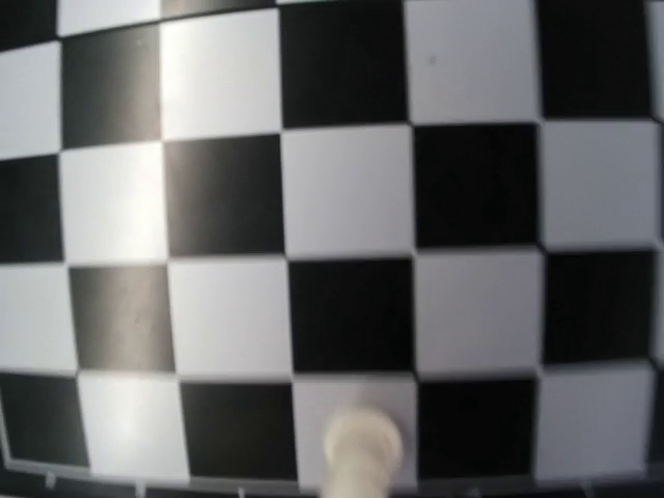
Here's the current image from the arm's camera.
Prompt: The surface at 591,75 is how far from the camera?
A. 1.1 cm
B. 5.4 cm
C. 11.8 cm
D. 2.4 cm
Response: C

Prompt: Depth of the surface at 208,288 from the viewer?
A. 8.5 cm
B. 3.5 cm
C. 5.4 cm
D. 13.3 cm
Response: D

Prompt: Can you tell how far the surface at 646,76 is from the camera?
A. 11.6 cm
B. 1.5 cm
C. 5.9 cm
D. 3.0 cm
Response: A

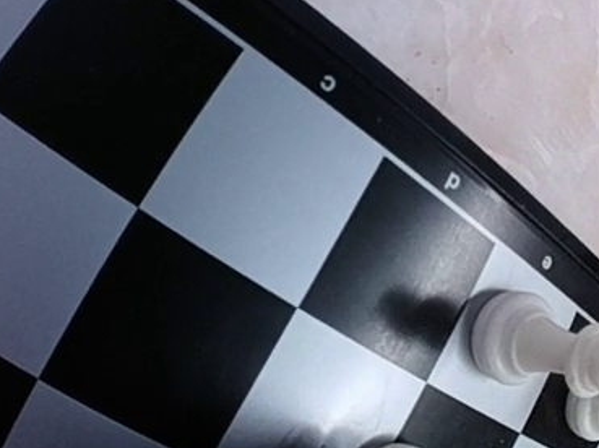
Prompt: The surface at 200,307 is how far from the camera?
A. 9.1 cm
B. 2.3 cm
C. 4.6 cm
Response: A

Prompt: Depth of the surface at 302,369 from the viewer?
A. 9.8 cm
B. 19.3 cm
Response: A

Prompt: Can you tell how far the surface at 510,119 is from the camera?
A. 13.6 cm
B. 22.5 cm
Response: A

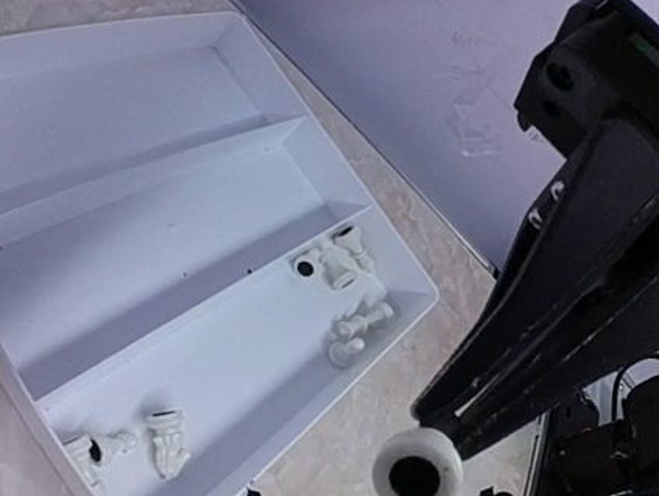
Prompt: The surface at 572,231 is how far from the camera?
A. 19.2 cm
B. 10.2 cm
Response: B

Prompt: Depth of the surface at 287,329 from the viewer?
A. 68.6 cm
B. 32.8 cm
Response: B

Prompt: Can you tell how far the surface at 102,386 is from the camera?
A. 37.0 cm
B. 10.2 cm
C. 15.7 cm
D. 24.1 cm
Response: D

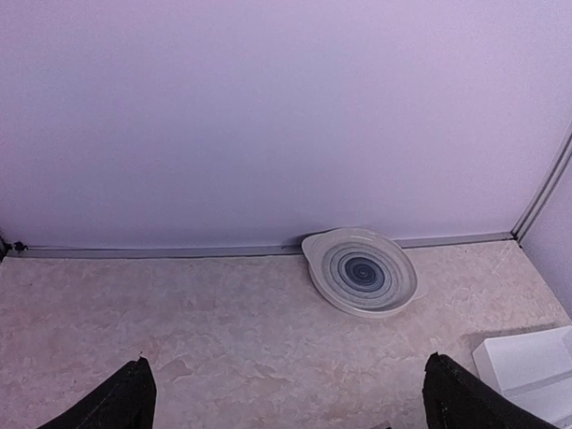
Prompt: The surface at 507,322 is how far from the camera?
A. 48.9 cm
B. 99.5 cm
Response: A

Prompt: Depth of the surface at 312,272 from the viewer?
A. 12.5 cm
B. 6.2 cm
C. 49.8 cm
D. 24.9 cm
Response: C

Prompt: Can you tell how far the surface at 498,257 is from the camera?
A. 63.2 cm
B. 137.4 cm
Response: A

